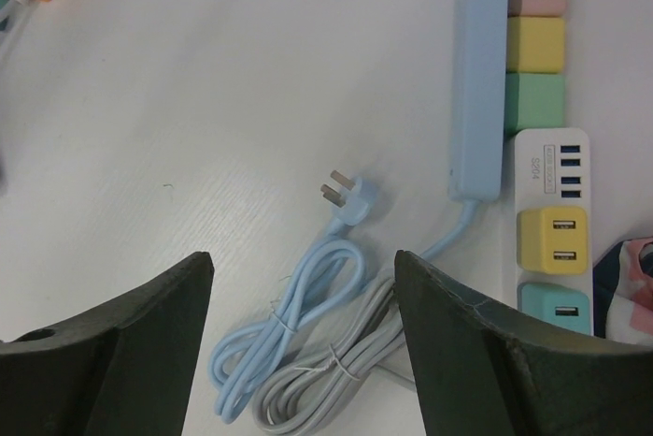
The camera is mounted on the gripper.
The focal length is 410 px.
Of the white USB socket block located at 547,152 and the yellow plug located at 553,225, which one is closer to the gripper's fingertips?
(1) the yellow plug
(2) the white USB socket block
(1)
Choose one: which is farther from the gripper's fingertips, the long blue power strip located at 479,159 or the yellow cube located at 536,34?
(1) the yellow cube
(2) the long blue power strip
(1)
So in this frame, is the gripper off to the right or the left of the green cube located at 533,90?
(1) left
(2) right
(1)
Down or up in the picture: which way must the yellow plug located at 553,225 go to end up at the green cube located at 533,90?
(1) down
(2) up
(2)
